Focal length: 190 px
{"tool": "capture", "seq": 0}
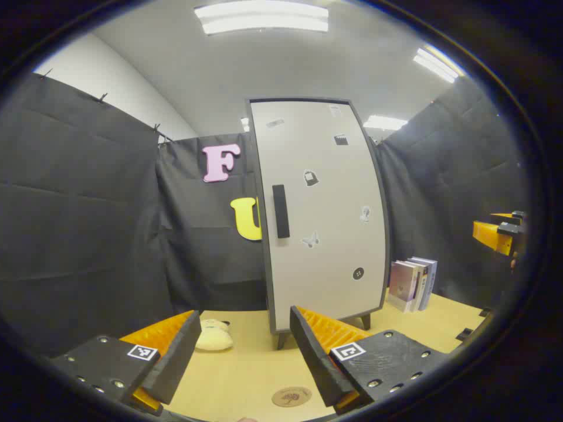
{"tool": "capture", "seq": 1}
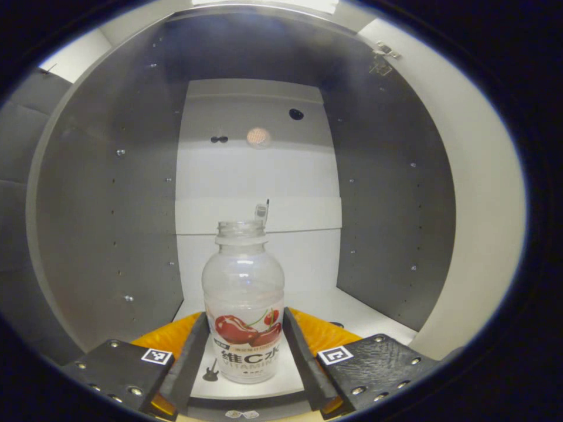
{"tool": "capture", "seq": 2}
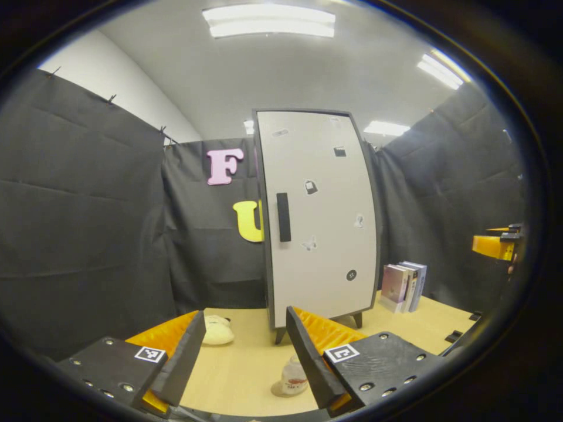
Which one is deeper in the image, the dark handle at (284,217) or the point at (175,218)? The point at (175,218)
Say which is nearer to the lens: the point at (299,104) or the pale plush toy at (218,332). The pale plush toy at (218,332)
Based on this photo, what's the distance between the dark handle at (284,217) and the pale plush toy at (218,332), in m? 0.531 m
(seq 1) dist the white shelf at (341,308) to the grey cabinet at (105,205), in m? 0.407 m
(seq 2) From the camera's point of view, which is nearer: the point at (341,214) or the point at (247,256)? The point at (341,214)
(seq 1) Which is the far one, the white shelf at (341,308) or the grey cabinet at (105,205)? The white shelf
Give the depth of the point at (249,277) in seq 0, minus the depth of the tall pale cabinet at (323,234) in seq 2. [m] 0.487 m
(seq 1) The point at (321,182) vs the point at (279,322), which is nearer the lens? The point at (279,322)
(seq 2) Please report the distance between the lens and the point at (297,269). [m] 0.550 m
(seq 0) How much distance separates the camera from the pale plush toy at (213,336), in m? 0.475 m
